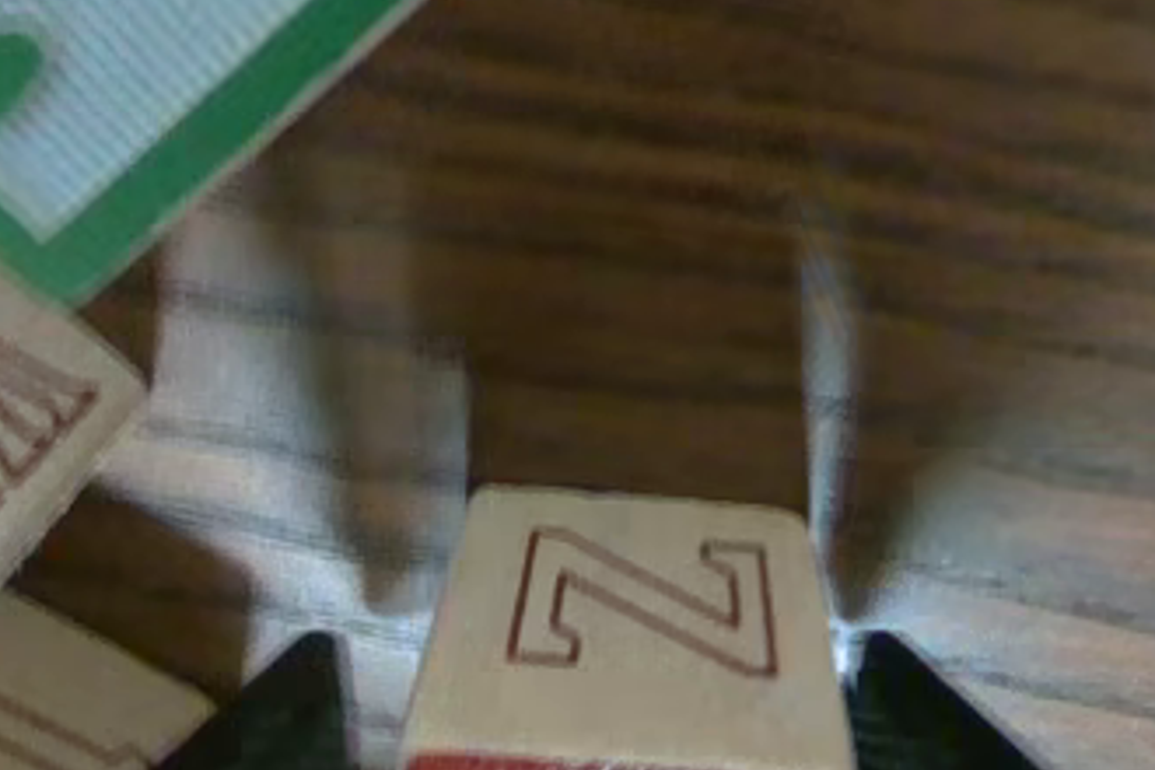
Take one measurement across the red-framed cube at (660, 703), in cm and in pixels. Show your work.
Actual size ≈ 3.0 cm
Endpoints: (411, 703), (845, 703)
Size in pixels = 845 − 411 = 434 px
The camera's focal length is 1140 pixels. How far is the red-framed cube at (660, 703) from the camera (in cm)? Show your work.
Distance from the camera = focal length × actual size / size in pixels = 1140 × 3.0 / 434 = 7.9 cm
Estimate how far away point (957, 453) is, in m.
0.10
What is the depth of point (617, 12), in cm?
8.2
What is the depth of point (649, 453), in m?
0.10
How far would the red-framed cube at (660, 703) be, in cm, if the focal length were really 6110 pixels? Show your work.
Distance from the camera = focal length × actual size / size in pixels = 6110 × 3.0 / 434 = 42.2 cm
